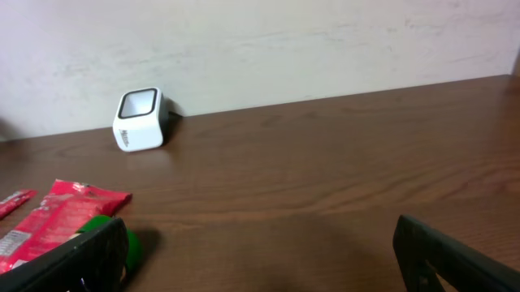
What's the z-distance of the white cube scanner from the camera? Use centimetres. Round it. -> 48 centimetres
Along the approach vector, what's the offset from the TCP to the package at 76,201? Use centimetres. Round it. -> 21 centimetres
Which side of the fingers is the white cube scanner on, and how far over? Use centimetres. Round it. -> 22 centimetres left
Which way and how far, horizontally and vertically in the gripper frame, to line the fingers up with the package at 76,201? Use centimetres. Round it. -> 24 centimetres left, 14 centimetres down
